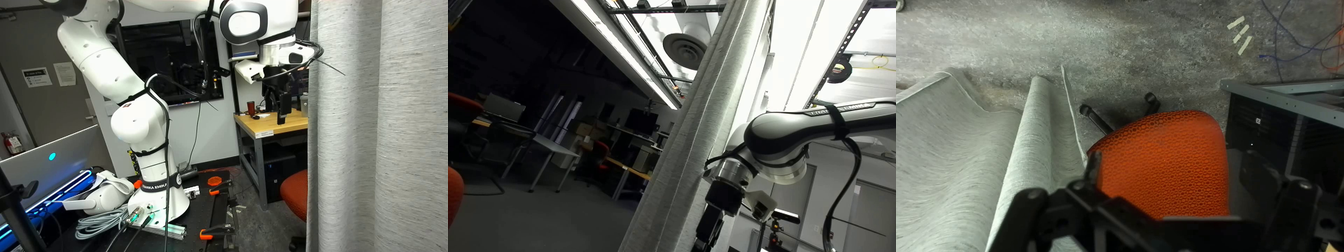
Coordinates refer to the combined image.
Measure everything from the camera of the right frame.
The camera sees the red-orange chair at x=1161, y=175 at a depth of 84 centimetres.
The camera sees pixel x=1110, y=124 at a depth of 130 centimetres.
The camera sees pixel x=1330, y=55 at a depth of 144 centimetres.
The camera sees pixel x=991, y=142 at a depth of 67 centimetres.
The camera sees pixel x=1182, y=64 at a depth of 127 centimetres.
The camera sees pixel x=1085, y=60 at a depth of 118 centimetres.
